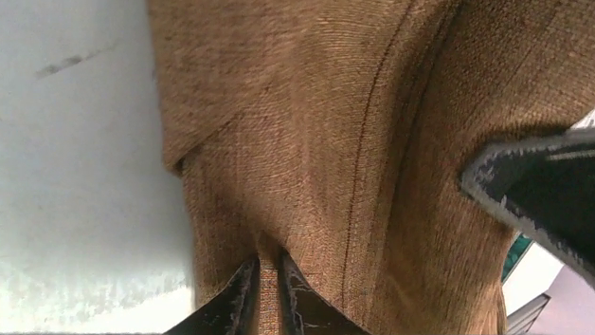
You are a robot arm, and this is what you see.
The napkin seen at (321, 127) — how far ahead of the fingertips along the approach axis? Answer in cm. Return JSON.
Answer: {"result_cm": 2.0}
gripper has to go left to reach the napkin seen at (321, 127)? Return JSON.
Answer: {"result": false}
